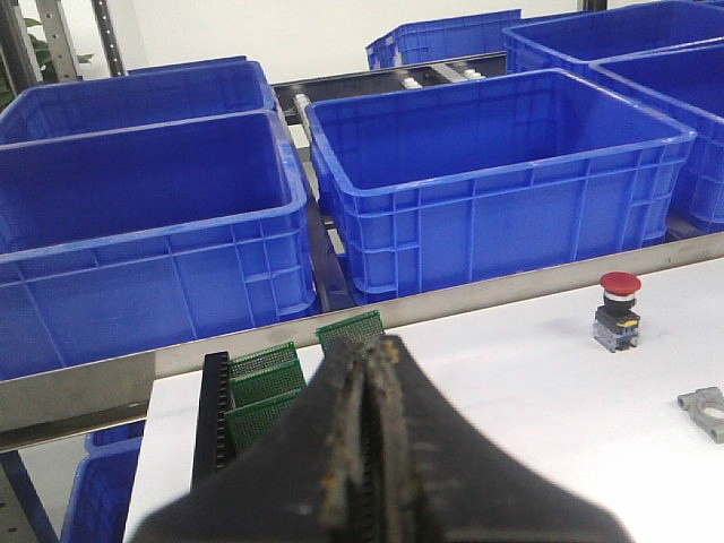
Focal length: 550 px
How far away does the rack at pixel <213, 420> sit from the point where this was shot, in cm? Around 41.5cm.
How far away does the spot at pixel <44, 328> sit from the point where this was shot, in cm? Around 57.6cm.
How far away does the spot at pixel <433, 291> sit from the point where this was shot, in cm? Around 66.3cm.
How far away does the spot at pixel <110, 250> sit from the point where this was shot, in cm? Around 54.6cm.
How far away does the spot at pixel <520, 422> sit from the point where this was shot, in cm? Around 50.2cm.
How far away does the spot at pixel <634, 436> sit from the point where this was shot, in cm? Around 47.2cm.
